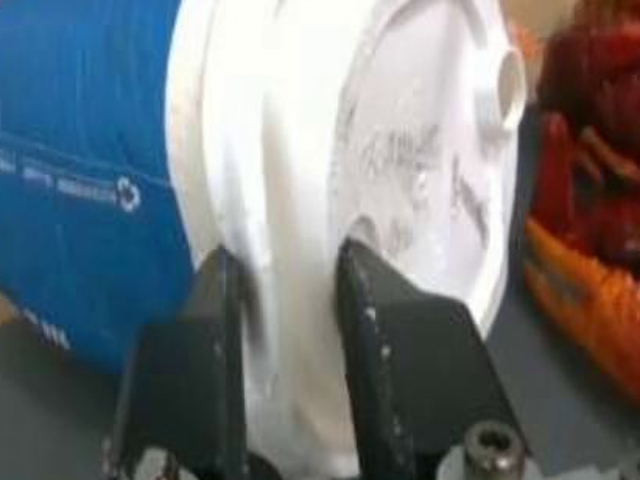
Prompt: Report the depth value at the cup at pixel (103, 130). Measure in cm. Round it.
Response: About 15 centimeters.

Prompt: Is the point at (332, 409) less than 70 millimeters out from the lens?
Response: No.

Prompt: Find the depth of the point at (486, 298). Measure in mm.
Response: About 164 millimeters.

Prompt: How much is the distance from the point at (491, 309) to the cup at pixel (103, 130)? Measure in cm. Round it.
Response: About 9 centimeters.

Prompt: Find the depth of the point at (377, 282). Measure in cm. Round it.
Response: About 12 centimeters.

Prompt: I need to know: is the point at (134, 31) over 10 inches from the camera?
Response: No.

